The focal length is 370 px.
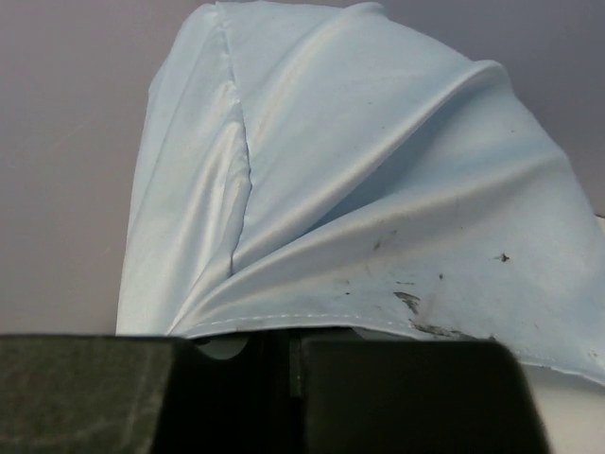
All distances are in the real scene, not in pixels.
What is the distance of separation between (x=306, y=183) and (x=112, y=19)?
0.656 m

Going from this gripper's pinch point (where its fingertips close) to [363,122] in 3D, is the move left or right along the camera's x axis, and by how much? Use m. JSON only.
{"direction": "right", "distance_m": 0.029}

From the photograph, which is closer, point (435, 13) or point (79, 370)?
point (79, 370)

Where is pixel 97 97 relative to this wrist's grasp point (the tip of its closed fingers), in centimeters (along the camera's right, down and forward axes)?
(-34.3, -24.6, 47.5)

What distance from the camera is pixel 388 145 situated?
0.135m

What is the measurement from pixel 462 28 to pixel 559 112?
123 millimetres

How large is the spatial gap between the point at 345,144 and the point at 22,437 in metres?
0.121

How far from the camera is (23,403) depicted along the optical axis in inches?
1.20

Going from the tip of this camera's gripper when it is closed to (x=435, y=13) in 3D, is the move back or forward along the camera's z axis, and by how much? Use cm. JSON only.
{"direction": "forward", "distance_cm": 21.4}

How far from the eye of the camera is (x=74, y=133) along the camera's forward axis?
24.52 inches

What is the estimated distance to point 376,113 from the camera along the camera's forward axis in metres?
0.139

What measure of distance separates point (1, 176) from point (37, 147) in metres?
0.070

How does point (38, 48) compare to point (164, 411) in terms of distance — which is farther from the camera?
point (38, 48)

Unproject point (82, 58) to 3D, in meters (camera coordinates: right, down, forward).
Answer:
(-0.357, -0.283, 0.594)

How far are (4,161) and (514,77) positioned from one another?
71.8cm

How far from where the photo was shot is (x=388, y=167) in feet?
0.462

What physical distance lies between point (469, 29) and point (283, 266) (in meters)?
0.357

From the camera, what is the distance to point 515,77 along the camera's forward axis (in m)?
0.357

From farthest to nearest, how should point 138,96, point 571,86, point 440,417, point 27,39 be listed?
point 138,96 → point 27,39 → point 571,86 → point 440,417

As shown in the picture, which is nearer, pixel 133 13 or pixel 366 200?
pixel 366 200

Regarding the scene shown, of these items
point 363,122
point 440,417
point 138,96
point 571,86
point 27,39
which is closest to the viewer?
point 440,417

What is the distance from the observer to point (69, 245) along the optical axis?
0.679 metres

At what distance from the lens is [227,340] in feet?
0.249

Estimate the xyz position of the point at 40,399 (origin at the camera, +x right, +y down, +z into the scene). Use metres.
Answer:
(-0.022, 0.014, 0.030)

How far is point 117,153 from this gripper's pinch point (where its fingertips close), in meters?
0.641

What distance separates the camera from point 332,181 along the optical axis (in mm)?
128

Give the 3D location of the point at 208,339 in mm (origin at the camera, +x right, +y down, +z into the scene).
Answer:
(-20, 22, 76)
